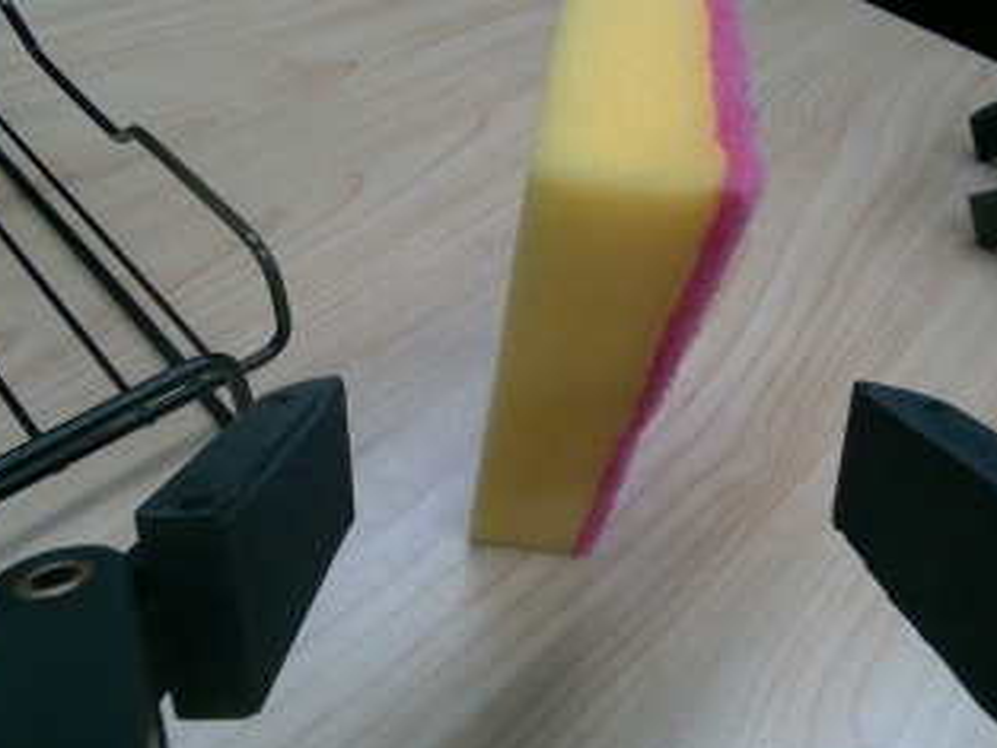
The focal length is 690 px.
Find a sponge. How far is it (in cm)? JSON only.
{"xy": [645, 183], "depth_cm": 8.4}
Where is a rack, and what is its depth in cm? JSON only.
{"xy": [199, 370], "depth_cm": 13.4}
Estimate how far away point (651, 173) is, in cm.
8.4
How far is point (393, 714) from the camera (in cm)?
14.4
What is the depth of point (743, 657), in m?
0.161
